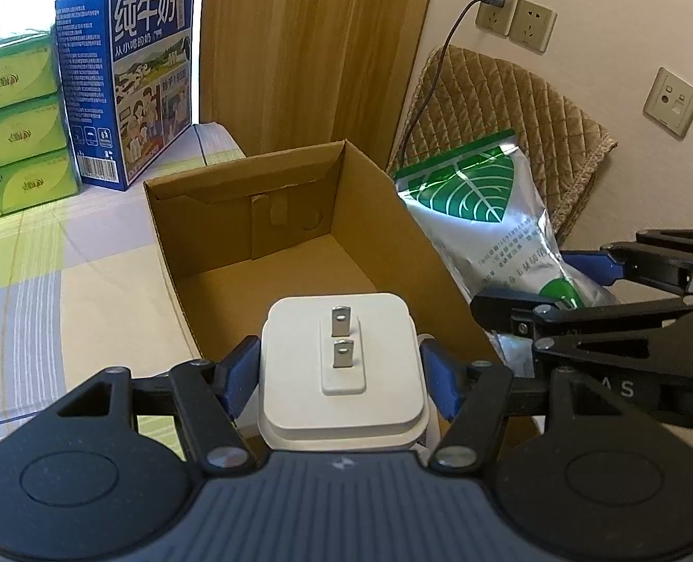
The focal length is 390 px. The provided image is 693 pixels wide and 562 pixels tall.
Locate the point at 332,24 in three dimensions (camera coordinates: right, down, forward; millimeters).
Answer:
(-26, -483, 627)

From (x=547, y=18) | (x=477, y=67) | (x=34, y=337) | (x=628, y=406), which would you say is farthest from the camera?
(x=477, y=67)

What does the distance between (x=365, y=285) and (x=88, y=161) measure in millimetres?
417

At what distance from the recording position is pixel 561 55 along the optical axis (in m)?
0.527

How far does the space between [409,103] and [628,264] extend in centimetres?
80.7

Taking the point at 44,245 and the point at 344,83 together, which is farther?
the point at 344,83

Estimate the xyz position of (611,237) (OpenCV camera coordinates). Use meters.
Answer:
(0.473, -0.069, 0.580)

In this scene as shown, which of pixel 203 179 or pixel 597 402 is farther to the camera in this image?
pixel 203 179

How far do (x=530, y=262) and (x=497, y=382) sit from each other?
9.3 cm

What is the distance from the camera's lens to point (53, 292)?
346 millimetres

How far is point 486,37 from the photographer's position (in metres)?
0.630

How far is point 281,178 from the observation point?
14.68 inches

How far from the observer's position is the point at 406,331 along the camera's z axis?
141mm

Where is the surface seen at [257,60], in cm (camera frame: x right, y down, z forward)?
(-15.9, -38.9, 60.3)

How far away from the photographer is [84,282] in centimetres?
36.5

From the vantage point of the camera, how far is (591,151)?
1.640ft

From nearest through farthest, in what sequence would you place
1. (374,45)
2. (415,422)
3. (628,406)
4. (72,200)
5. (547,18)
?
(628,406) < (415,422) < (72,200) < (547,18) < (374,45)

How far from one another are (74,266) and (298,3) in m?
0.559

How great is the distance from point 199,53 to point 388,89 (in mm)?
456

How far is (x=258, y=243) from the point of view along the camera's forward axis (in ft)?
1.368

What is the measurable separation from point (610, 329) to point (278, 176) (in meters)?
0.323

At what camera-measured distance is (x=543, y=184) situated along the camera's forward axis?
1.930 ft

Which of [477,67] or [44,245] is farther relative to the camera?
[477,67]
